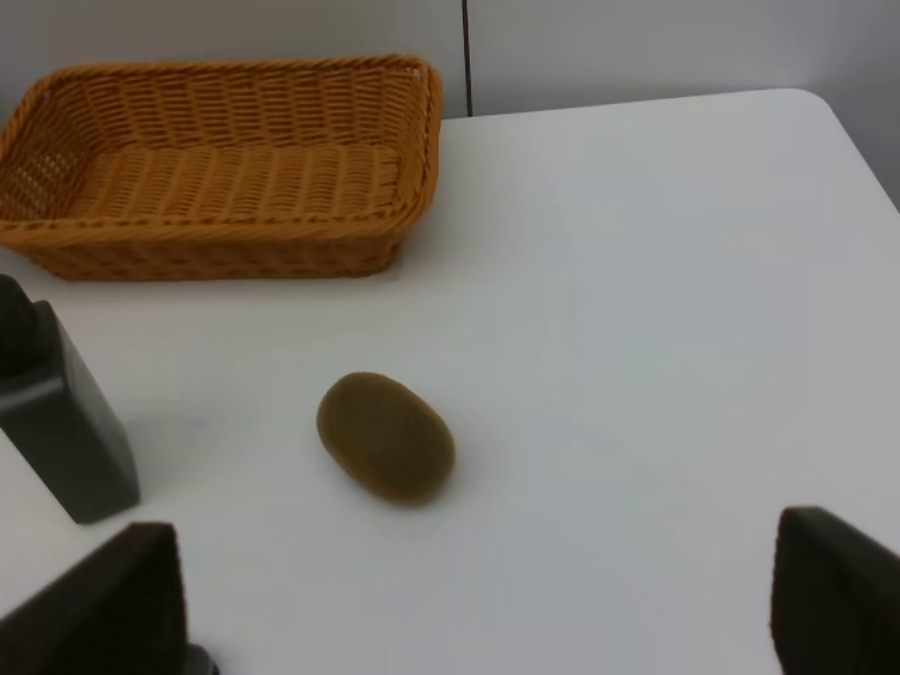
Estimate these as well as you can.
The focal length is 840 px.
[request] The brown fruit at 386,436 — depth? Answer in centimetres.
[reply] approximately 42.5 cm
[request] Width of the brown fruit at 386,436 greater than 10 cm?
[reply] no
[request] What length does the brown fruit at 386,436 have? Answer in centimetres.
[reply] approximately 8.2 cm
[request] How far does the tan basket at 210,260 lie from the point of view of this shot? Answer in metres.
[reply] approximately 0.546 m
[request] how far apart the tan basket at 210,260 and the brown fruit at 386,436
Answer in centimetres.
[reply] approximately 19.8 cm
